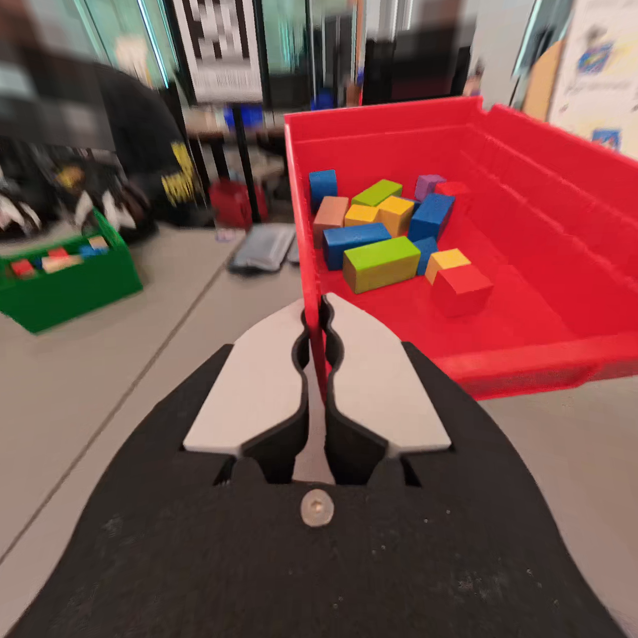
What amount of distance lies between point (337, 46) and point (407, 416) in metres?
2.155

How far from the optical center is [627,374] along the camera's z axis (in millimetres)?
151

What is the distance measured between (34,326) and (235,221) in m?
2.003

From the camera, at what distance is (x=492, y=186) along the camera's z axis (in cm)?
26.6

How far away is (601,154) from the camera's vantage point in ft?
0.577

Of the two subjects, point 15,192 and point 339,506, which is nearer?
point 339,506

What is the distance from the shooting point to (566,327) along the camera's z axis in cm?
20.4

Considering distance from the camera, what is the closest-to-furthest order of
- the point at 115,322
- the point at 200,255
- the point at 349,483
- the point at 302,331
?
the point at 302,331 → the point at 349,483 → the point at 115,322 → the point at 200,255

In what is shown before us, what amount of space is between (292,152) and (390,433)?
22.0 cm

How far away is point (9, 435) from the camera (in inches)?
13.20

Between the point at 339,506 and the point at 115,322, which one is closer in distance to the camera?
the point at 339,506

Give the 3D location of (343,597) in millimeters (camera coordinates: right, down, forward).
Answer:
(4, 40, 40)

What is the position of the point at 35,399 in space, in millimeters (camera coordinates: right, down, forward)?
(-382, 108, 373)

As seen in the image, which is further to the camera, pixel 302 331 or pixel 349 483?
pixel 349 483

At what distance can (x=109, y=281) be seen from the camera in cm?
51.4

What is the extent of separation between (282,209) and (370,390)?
2.787 meters

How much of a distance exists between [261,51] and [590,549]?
108.2 cm

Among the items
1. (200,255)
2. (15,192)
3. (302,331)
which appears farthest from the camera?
(15,192)

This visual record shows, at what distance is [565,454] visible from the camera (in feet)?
0.892

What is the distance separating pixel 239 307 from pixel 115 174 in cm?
48.8

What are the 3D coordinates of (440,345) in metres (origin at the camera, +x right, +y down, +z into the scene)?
(0.091, 0.020, 0.202)

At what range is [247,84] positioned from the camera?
0.762 metres

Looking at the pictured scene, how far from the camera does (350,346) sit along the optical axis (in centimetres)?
9.3
